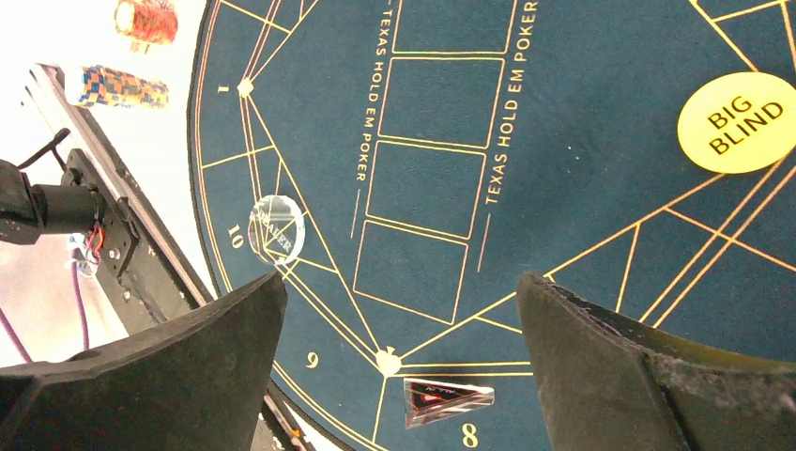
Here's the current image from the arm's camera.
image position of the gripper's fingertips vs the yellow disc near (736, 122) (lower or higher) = lower
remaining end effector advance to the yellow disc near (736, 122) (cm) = 9.2
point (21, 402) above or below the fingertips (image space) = below
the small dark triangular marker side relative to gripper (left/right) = right
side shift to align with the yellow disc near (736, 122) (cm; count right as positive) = 17.1
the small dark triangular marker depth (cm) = 26.2
